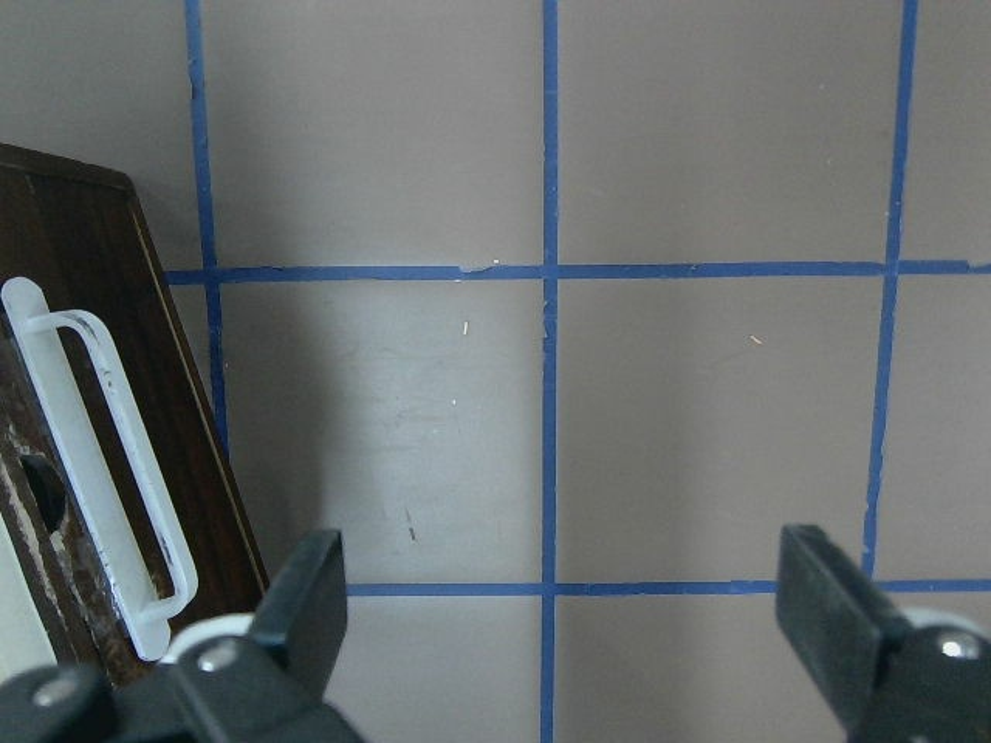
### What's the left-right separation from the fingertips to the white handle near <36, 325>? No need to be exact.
Looks like 9 in to the left.

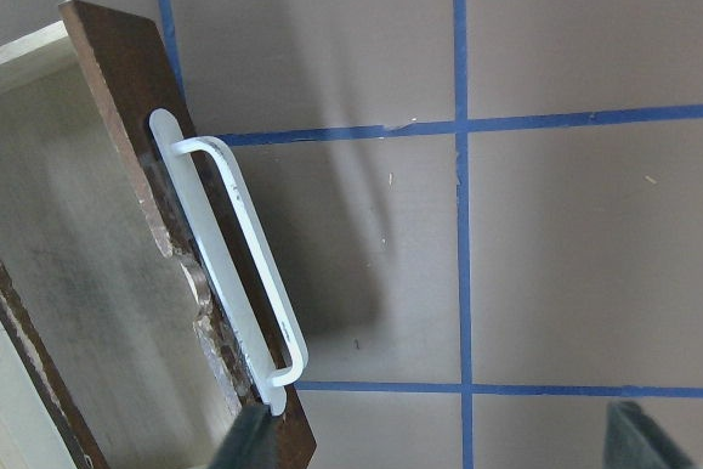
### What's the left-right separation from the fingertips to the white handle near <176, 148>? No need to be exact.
Looks like 6 in to the left.

